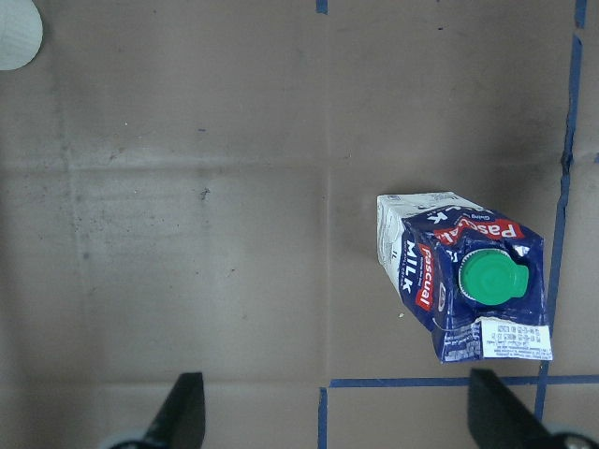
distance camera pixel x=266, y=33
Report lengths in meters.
about 0.400 m
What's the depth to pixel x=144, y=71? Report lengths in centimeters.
about 40.7 cm
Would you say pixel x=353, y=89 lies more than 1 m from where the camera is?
no
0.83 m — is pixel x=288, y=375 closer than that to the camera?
yes
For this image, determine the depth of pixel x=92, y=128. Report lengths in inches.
about 16.5 in
